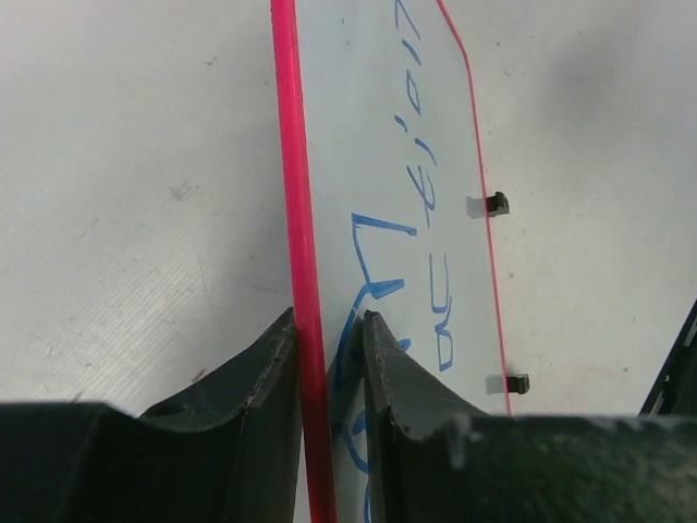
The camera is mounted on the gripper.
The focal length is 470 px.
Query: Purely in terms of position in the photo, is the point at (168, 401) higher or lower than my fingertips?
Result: In the photo, the point at (168, 401) appears lower than the fingertips.
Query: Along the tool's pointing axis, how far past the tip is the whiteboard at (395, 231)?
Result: Approximately 5.3 cm.
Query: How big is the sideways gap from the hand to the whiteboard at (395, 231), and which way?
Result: Something like 2.3 cm right.
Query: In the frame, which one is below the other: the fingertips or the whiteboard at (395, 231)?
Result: The fingertips appear below the whiteboard at (395, 231) in the frame.
